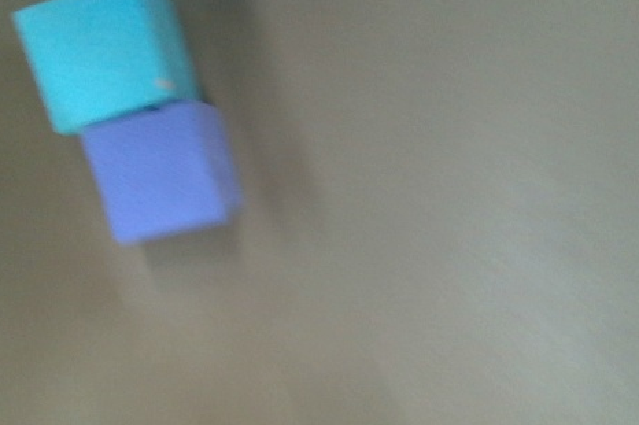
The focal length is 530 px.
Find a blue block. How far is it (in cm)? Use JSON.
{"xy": [104, 47], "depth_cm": 25.3}
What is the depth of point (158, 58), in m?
0.257
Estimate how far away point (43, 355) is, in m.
0.365
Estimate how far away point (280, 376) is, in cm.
34.9
